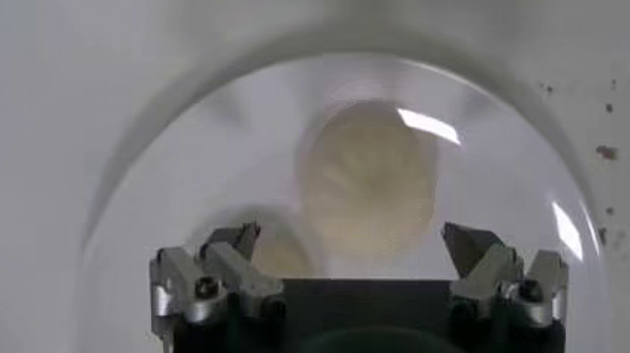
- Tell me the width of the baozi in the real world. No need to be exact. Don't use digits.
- eight centimetres
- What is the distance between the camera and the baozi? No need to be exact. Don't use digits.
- thirty centimetres
